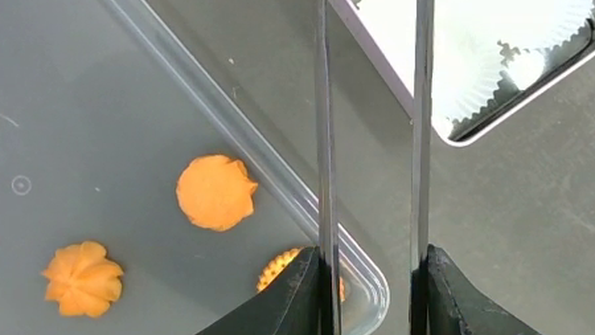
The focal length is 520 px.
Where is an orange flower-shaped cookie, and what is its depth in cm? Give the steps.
Position in the image: (86, 285)
Opposite edges: (56, 254), (109, 307)
Size in the image = √((109 - 56)² + (307 - 254)²) = 75 px
Real size ≈ 4.1 cm
Distance = focal length × real size / size in the image = 520 × 4.1 / 75 = 28.4 cm
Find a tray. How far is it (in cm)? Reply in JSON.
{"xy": [77, 107], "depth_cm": 28.4}
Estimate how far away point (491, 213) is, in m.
0.300
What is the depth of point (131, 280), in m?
0.294
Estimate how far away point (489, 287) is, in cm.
30.3
